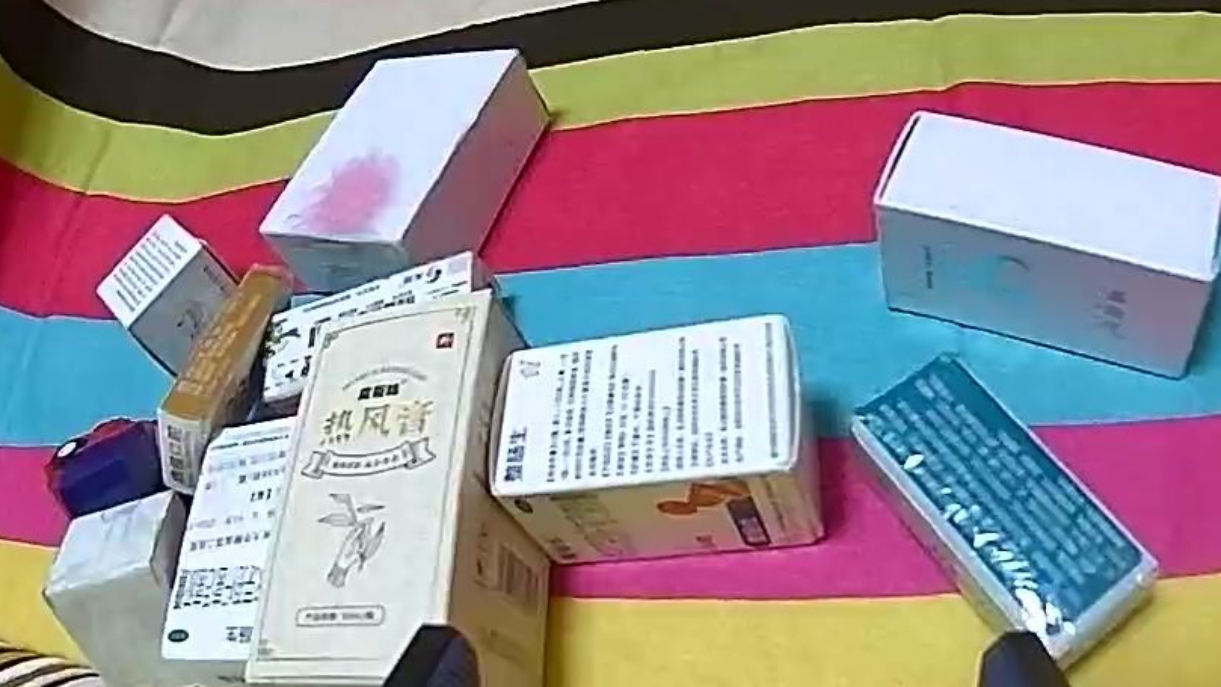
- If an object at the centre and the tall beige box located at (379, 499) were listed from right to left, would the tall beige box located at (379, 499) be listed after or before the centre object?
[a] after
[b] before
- a
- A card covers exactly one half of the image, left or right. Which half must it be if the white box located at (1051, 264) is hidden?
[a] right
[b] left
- a
